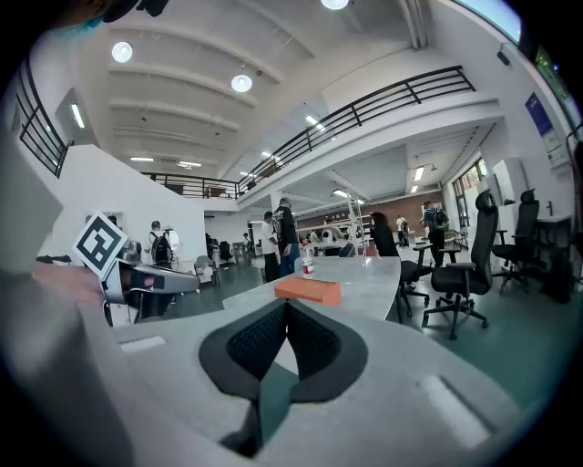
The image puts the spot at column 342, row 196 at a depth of 15.2 ft.
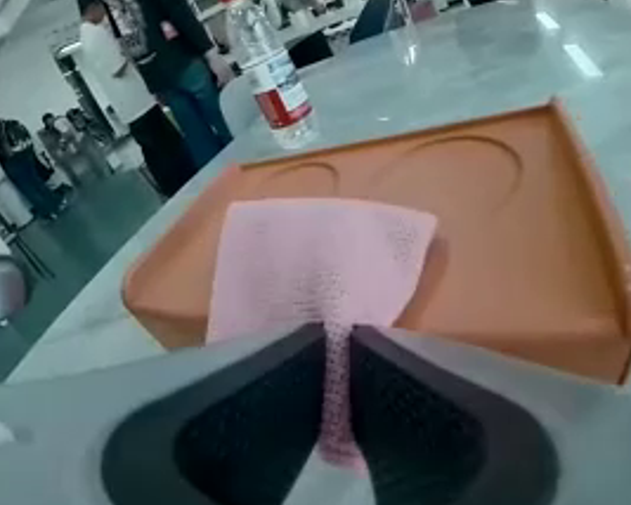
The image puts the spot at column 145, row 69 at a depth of 4.5 ft.
